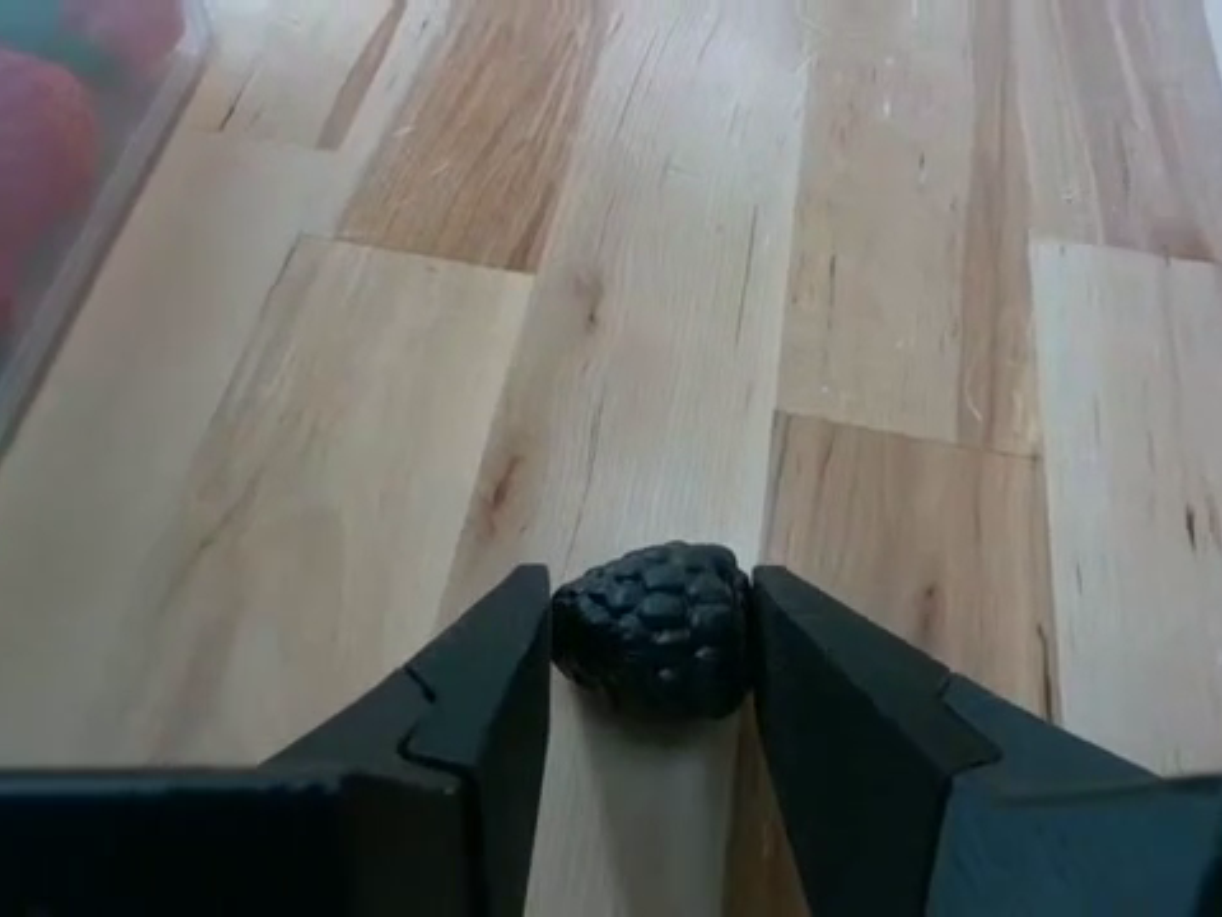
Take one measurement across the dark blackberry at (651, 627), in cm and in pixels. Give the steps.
Physical span ~ 2.2 cm
Endpoints: (651, 546), (651, 722)
Apparent span = 722 - 546 = 176 px
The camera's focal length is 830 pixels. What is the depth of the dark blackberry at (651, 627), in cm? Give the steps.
Depth = focal length * physical span / apparent span = 830 * 2.2 / 176 = 10.4 cm
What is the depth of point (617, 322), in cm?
14.1
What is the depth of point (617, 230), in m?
0.15
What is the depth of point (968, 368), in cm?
14.0
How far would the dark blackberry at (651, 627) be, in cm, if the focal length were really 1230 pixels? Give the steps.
Depth = focal length * physical span / apparent span = 1230 * 2.2 / 176 = 15.4 cm
